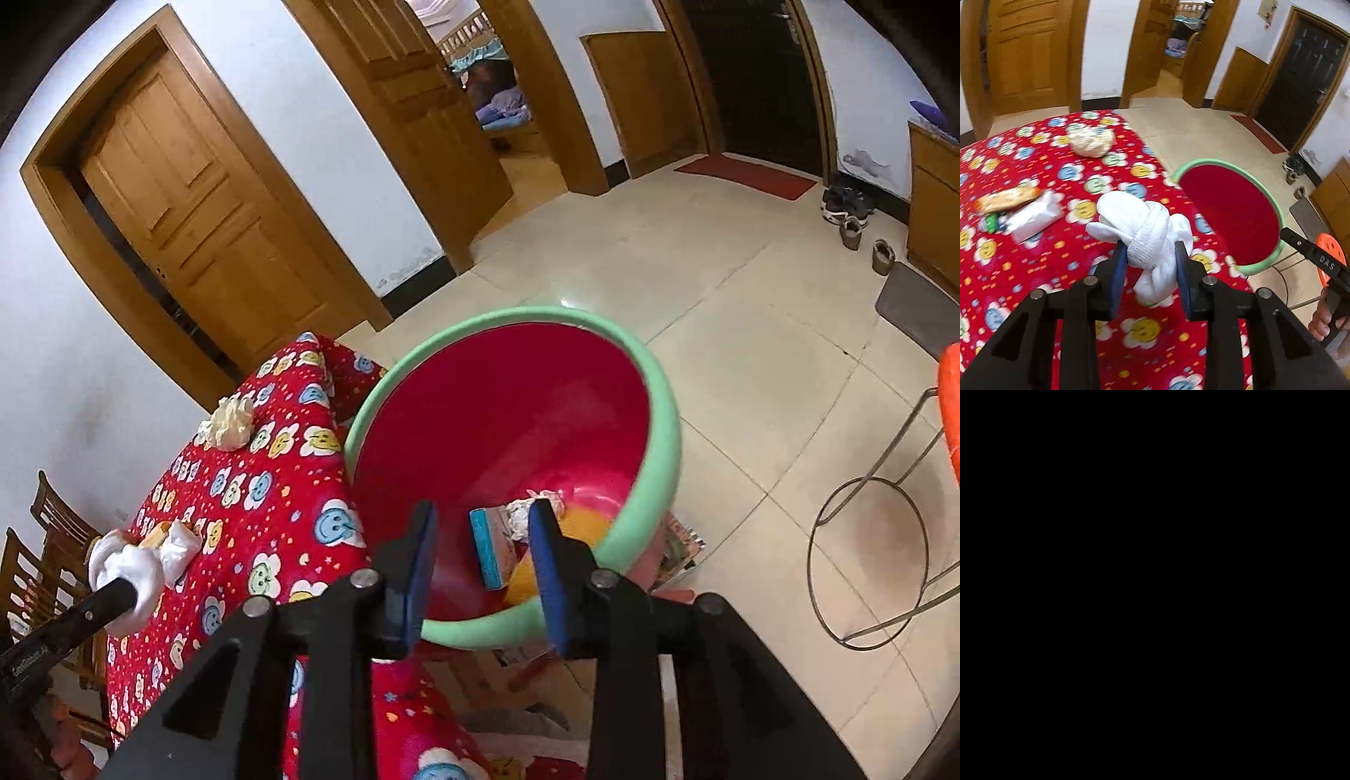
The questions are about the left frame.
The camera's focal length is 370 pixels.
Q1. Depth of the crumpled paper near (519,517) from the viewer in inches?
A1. 16.2 in

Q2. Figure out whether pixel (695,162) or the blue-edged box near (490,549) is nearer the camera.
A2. The blue-edged box near (490,549)

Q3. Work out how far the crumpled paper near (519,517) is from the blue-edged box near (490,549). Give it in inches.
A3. 2.3 in

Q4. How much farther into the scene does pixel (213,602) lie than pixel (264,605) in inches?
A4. 5.4 in

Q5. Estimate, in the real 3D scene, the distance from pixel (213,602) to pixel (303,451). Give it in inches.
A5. 5.9 in

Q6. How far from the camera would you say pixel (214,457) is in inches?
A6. 13.8 in

